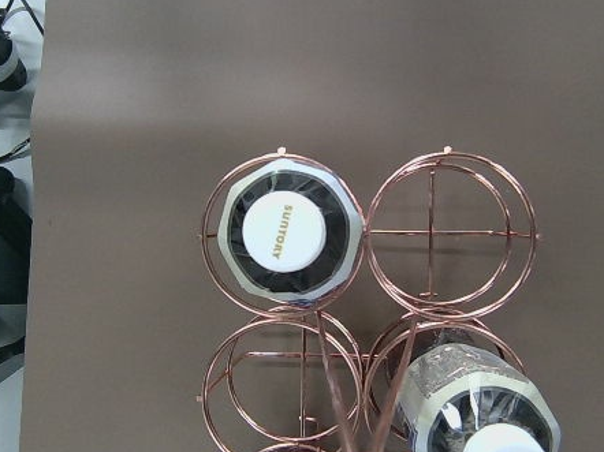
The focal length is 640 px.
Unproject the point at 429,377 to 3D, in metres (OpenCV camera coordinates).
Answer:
(0.063, 0.074, 0.308)

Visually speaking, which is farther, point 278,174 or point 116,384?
point 116,384

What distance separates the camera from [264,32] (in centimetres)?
46.8

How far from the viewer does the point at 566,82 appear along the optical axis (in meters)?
0.454

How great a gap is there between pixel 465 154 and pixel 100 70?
10.74 inches

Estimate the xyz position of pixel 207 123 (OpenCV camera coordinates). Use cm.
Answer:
(-6.9, -7.5, 47.0)

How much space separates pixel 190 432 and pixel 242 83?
0.260 meters

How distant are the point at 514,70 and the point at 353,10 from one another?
123mm

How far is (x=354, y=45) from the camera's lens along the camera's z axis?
0.464 meters

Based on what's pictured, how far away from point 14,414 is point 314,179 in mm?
435

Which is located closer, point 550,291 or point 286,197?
point 286,197

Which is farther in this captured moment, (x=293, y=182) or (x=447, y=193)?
(x=447, y=193)

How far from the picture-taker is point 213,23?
0.470 metres

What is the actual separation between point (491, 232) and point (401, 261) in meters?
0.068

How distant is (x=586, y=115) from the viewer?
1.484ft

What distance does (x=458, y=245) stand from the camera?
0.457 m

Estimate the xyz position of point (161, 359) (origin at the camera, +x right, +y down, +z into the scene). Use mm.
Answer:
(-104, 99, 469)

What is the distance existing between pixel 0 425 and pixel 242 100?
371mm

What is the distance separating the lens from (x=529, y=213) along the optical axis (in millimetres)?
452

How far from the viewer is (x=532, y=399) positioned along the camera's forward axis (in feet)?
0.891

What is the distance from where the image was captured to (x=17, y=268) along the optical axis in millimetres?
498
